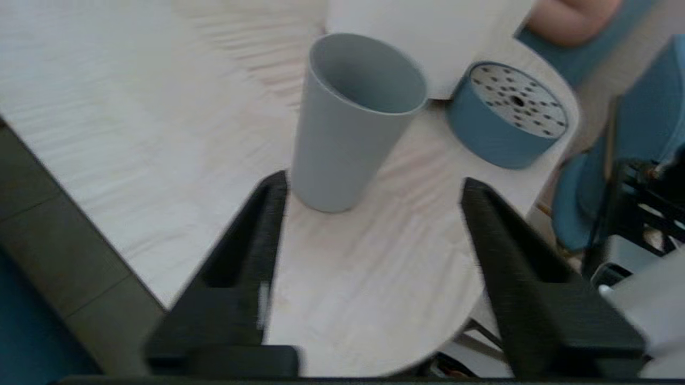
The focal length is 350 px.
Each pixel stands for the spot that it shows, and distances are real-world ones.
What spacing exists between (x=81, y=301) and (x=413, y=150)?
97.3 cm

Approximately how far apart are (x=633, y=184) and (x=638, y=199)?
3.0 centimetres

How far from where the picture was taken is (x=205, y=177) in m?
0.278

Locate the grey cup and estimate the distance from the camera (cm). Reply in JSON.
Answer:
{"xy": [350, 123], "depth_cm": 20.9}

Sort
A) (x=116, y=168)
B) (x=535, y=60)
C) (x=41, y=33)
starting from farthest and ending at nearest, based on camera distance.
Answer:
(x=535, y=60) → (x=41, y=33) → (x=116, y=168)

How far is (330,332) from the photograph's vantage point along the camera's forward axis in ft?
0.765

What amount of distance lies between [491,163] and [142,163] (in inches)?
13.51

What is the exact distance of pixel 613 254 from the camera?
40.8 centimetres

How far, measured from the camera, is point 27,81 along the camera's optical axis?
0.947 ft

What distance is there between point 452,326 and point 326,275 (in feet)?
0.335

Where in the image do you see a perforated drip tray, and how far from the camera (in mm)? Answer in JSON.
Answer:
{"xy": [508, 114], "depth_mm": 356}

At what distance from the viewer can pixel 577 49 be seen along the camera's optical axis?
1109mm

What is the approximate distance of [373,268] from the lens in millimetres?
271

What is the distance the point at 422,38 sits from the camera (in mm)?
343

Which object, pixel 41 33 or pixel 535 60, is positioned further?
pixel 535 60

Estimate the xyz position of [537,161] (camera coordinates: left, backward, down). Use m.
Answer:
(-0.232, -0.414, -0.040)

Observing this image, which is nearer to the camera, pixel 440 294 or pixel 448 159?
pixel 440 294

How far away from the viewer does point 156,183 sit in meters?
0.264

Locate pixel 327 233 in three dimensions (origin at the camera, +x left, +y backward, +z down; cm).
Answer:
(1.2, -27.7, 3.1)
